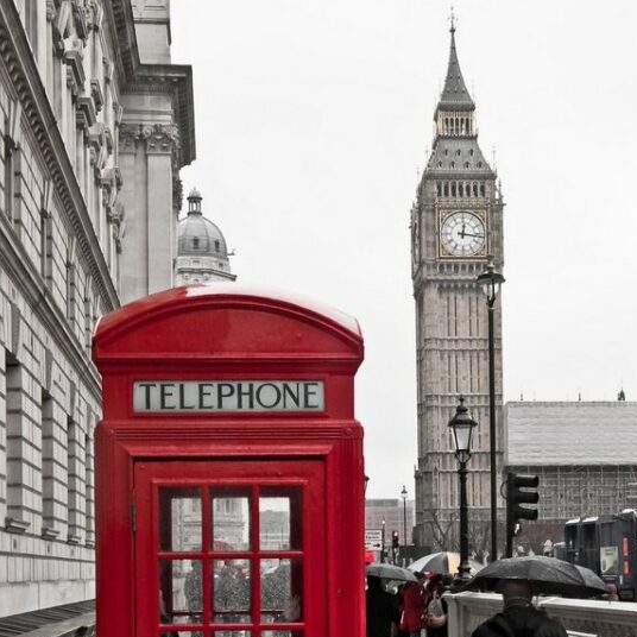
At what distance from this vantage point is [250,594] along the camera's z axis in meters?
6.95

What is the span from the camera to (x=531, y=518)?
1836cm

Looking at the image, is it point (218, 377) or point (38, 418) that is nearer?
point (218, 377)

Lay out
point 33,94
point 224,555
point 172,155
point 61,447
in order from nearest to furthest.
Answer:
1. point 224,555
2. point 33,94
3. point 61,447
4. point 172,155

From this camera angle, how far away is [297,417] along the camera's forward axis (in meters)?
7.09

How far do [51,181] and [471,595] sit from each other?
37.9ft

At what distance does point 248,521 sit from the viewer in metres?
6.95

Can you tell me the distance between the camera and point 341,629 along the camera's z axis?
23.0 ft

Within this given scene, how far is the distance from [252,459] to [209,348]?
0.50 metres

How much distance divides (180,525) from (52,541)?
17912 millimetres

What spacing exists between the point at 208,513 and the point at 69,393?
21.5 m

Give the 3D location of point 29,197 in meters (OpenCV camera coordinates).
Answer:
(-3.74, -1.56, 22.37)

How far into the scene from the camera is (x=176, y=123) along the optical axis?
52.0 metres

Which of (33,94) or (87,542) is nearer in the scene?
(33,94)

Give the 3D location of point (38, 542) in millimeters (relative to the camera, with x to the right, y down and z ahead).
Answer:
(-3677, 2943, 22742)

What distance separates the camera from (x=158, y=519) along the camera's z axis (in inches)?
273

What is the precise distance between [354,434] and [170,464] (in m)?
0.76

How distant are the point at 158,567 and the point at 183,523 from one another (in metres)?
0.20

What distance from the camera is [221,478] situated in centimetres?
696

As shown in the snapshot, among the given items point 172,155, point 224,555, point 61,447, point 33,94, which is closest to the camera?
point 224,555

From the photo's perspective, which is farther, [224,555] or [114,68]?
[114,68]

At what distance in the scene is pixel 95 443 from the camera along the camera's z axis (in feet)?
23.6

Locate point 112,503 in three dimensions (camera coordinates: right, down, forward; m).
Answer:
(-0.83, 0.74, 6.96)
